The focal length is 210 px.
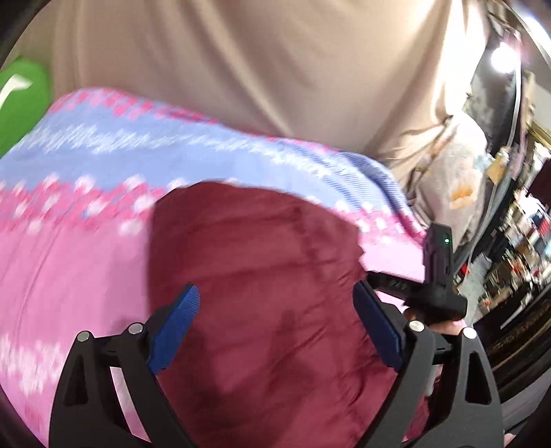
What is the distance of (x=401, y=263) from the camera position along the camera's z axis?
49.8cm

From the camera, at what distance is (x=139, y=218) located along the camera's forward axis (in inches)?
11.22

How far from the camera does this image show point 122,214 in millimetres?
272

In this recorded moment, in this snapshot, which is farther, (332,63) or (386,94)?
(386,94)

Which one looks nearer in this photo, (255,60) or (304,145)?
(255,60)

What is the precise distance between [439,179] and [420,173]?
3.68 inches

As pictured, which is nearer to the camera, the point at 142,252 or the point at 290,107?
the point at 142,252

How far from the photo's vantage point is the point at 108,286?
19.1 cm

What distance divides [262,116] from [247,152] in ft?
0.49

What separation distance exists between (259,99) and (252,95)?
0.02 m

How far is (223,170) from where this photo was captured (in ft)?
1.39

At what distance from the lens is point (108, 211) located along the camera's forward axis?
10.33 inches

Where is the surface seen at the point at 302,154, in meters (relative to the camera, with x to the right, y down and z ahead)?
(0.079, -0.212, 0.616)

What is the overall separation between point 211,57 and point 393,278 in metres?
0.55

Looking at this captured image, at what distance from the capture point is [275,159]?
520mm

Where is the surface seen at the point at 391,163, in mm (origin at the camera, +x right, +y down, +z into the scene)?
(415, -219, 664)

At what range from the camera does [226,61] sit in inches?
14.91

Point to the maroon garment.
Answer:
(261, 276)
